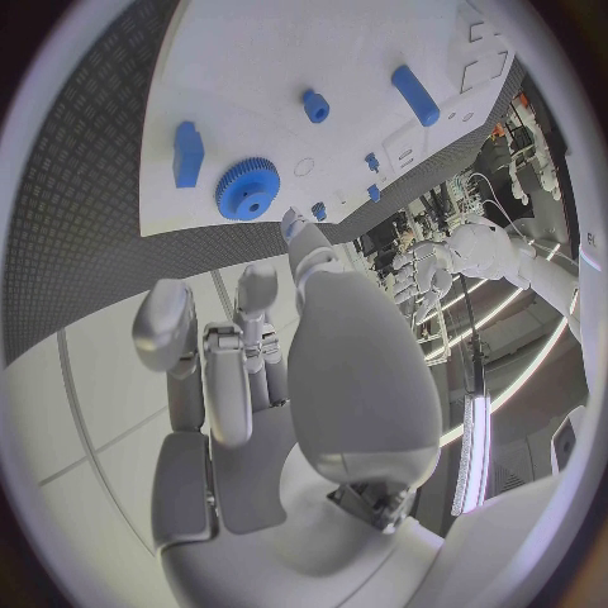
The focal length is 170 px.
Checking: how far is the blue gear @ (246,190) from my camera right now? around 12.6 cm
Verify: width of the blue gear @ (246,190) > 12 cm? no
